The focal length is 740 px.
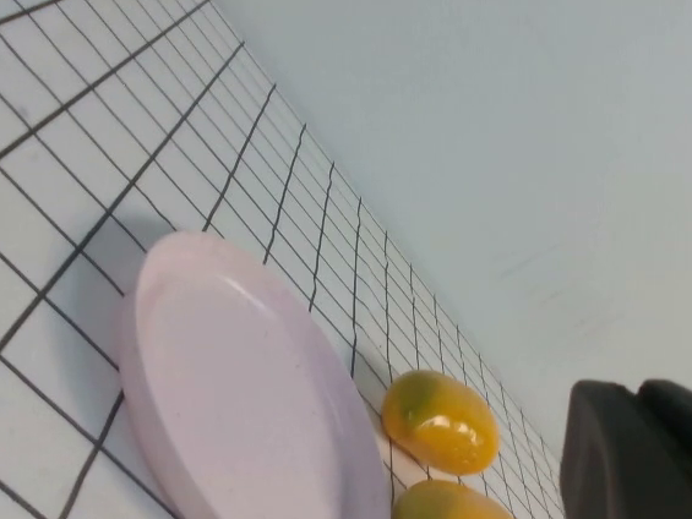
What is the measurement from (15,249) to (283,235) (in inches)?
9.73

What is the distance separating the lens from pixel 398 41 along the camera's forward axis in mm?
665

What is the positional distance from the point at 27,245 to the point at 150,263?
5.0cm

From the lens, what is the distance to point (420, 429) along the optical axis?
0.457m

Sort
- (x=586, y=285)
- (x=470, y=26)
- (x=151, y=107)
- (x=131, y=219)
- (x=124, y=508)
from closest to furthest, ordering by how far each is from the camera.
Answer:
1. (x=124, y=508)
2. (x=131, y=219)
3. (x=151, y=107)
4. (x=470, y=26)
5. (x=586, y=285)

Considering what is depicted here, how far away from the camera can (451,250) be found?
0.761 metres

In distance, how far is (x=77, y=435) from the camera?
255 millimetres

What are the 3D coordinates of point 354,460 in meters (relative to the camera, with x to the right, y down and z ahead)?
(0.005, 0.110, 0.400)

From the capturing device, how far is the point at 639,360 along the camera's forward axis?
807mm

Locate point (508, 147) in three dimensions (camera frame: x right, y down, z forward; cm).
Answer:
(15.3, -10.5, 70.4)

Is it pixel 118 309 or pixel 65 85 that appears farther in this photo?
pixel 65 85

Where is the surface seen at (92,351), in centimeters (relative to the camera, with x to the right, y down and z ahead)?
(-9.7, 3.5, 28.4)

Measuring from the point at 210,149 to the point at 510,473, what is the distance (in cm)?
40.3

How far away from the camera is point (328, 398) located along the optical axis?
0.417 meters

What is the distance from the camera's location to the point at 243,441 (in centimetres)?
33.0

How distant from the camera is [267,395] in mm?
370

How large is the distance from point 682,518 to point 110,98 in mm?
391

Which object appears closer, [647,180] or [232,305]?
[232,305]

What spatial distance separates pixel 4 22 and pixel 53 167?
87mm

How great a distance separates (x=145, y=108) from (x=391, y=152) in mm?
320

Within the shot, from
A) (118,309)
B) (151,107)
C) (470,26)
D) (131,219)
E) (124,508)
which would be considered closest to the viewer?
(124,508)

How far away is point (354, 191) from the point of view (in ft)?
2.409

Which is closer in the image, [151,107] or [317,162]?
[151,107]
